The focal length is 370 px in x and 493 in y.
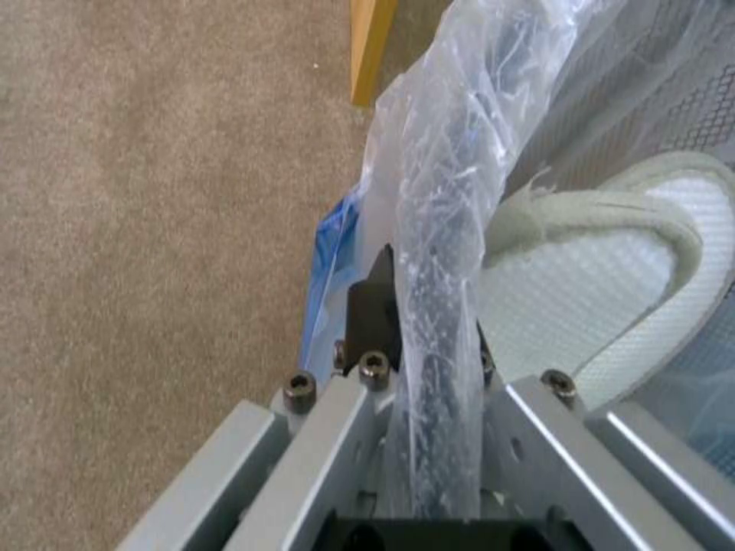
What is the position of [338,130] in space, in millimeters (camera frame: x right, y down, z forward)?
(-40, -156, 526)

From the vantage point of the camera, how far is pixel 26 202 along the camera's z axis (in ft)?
1.288

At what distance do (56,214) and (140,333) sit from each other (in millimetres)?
139

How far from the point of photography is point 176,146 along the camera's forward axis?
45.7cm

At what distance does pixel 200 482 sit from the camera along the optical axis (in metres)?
0.071

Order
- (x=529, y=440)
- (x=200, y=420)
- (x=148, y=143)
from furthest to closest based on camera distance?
1. (x=148, y=143)
2. (x=200, y=420)
3. (x=529, y=440)

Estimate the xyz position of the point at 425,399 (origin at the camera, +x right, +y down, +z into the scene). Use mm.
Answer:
(15, 23, 94)

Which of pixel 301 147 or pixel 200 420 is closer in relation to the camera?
pixel 200 420

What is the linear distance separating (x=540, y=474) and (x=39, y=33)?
2.113ft

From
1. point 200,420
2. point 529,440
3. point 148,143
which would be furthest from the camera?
point 148,143

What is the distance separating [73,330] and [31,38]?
30.5cm

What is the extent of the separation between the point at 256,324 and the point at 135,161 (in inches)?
8.23

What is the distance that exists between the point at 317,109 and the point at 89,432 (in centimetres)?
39.1

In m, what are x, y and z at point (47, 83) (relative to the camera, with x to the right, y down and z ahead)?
(-0.381, -0.175, 0.442)

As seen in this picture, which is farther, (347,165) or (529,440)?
(347,165)

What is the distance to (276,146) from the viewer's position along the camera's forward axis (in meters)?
0.493

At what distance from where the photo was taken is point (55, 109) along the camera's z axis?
43.5cm

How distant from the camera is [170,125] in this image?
0.465m

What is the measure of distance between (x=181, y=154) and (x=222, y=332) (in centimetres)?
18.3

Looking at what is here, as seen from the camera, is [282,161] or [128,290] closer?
[128,290]

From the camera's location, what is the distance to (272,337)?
1.344ft

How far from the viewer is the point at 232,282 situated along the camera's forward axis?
1.375 ft

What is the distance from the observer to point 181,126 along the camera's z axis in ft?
1.534
